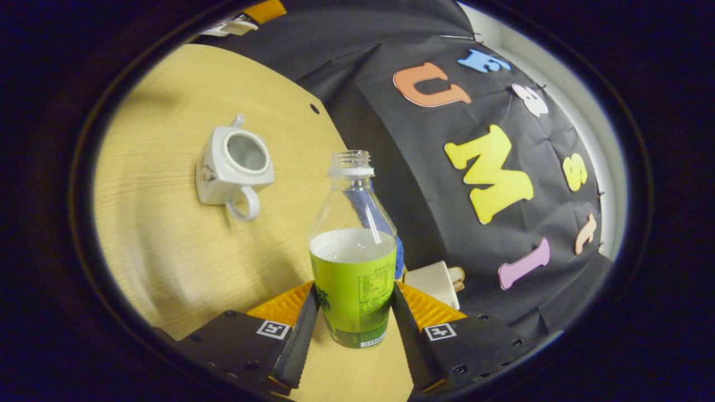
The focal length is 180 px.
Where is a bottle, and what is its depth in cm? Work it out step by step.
Location: (353, 233)
Endpoints: (309, 249), (396, 249)
Size in pixels = 396 - 309 = 87 px
Actual size ≈ 5.4 cm
Depth = focal length * actual size / size in pixels = 180 * 5.4 / 87 = 11.2 cm
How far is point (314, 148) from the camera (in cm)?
43.3
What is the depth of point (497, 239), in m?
0.548
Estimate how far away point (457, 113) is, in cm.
59.4
